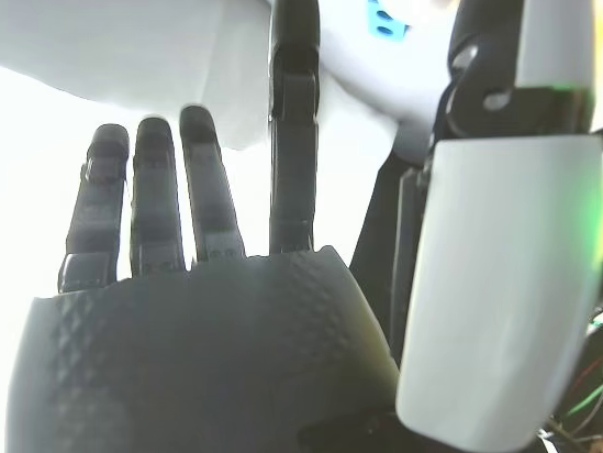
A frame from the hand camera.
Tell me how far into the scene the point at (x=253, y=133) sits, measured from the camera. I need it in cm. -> 37.8 centimetres
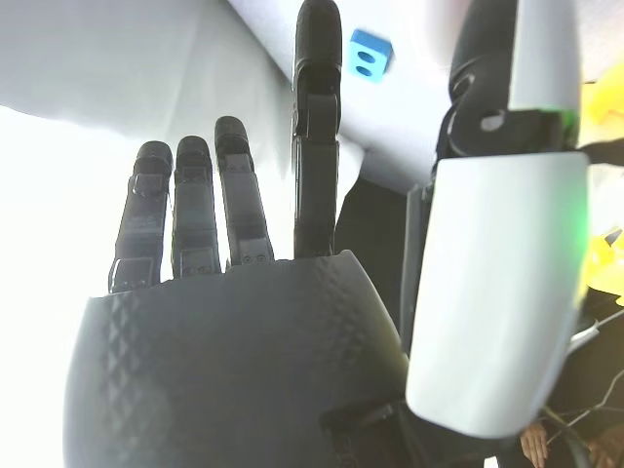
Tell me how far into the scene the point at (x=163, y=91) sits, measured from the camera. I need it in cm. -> 25.0 centimetres
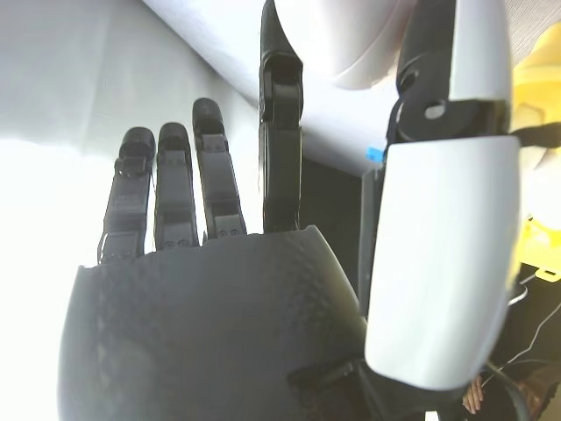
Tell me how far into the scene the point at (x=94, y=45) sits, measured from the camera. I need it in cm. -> 21.9 centimetres
